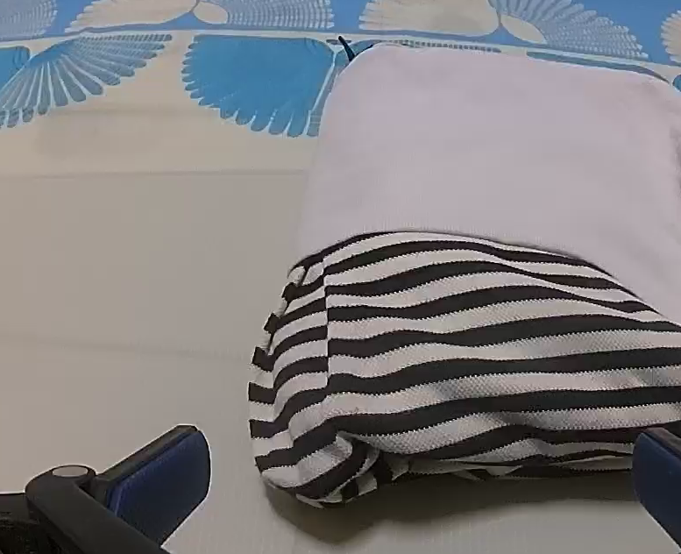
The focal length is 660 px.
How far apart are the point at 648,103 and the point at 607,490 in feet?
0.79

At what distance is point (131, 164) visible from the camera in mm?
452

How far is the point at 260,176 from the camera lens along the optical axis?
441 millimetres

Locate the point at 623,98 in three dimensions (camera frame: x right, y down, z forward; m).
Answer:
(0.173, -0.112, 0.366)

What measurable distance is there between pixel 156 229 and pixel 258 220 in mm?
67

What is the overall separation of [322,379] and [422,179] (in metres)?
0.12

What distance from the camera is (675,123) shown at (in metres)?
0.36

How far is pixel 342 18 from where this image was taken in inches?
23.52

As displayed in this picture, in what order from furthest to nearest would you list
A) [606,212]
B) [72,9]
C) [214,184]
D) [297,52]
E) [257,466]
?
[72,9] > [297,52] > [214,184] > [606,212] > [257,466]

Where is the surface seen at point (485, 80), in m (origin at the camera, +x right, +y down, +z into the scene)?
(0.084, -0.117, 0.366)

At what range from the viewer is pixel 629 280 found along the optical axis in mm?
289

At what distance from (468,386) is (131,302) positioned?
21.5 centimetres

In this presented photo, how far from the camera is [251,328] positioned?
353 mm

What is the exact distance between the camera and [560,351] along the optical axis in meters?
0.25

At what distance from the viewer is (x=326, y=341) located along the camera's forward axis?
25.6 centimetres

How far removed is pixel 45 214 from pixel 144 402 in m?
0.18

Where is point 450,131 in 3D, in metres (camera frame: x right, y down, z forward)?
(0.058, -0.078, 0.340)

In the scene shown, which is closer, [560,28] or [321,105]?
[321,105]

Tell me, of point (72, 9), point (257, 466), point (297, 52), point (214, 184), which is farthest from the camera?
point (72, 9)

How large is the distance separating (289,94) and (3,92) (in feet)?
0.91

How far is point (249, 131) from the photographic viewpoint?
0.47 meters

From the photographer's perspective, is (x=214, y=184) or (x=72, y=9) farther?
(x=72, y=9)

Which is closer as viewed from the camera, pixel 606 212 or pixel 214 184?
pixel 606 212
